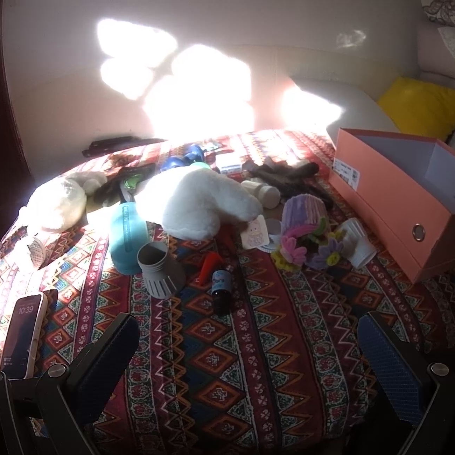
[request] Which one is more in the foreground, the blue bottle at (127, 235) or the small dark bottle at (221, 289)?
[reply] the small dark bottle
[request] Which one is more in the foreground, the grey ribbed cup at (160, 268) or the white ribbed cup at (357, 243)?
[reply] the grey ribbed cup
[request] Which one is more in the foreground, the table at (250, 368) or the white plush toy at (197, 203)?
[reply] the table
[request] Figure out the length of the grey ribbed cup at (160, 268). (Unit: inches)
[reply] approximately 2.8 in
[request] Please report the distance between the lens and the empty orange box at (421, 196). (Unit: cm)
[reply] approximately 29.2 cm
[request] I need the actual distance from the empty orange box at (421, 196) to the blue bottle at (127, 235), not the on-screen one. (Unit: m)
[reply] approximately 0.416 m
